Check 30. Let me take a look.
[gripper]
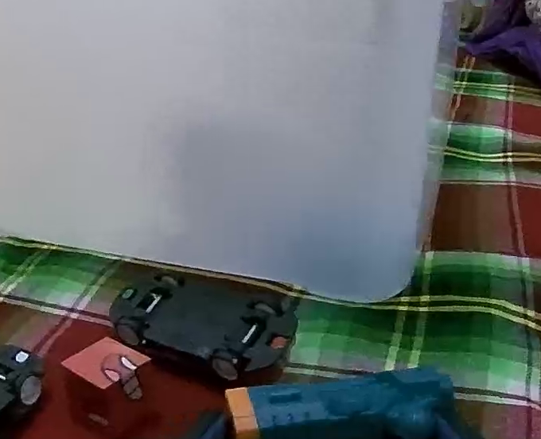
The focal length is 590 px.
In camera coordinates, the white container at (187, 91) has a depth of 7.9 in.
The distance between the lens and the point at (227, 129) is 8.0 in.
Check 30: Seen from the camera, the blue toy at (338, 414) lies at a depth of 5.4 in.
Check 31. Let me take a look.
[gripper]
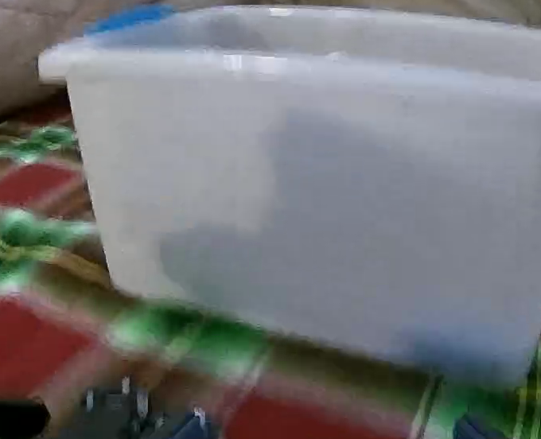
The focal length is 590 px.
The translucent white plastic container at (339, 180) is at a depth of 9.3 in.
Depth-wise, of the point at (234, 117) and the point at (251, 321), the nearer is the point at (234, 117).
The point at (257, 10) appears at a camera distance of 15.8 in.
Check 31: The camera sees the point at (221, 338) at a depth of 11.4 in.
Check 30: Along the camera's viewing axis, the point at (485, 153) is 13.5 in out.
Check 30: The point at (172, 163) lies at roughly 8.6 in from the camera.
